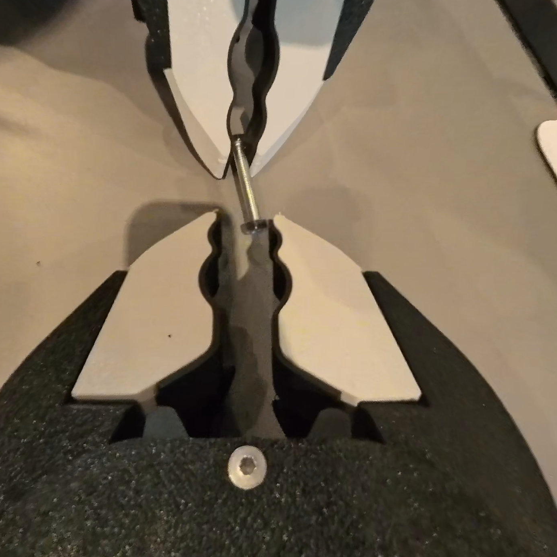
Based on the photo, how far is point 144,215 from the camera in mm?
141

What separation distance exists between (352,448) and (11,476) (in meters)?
0.053

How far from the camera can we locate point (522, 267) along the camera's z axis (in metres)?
0.233

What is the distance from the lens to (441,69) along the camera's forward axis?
0.848 feet

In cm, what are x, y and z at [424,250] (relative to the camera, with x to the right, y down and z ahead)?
(8.5, -1.9, 20.2)

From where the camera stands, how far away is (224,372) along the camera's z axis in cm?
14.0

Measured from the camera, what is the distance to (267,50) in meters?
0.123

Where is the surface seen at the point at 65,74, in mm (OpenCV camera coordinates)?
(-105, -100, 139)

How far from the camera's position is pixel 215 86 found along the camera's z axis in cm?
11.6

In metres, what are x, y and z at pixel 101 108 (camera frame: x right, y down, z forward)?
(-0.087, -0.083, 0.142)

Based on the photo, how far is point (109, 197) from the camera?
0.136 metres

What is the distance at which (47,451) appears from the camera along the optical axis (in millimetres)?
54

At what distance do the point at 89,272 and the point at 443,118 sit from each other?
0.848 ft

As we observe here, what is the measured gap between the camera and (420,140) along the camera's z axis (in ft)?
0.743
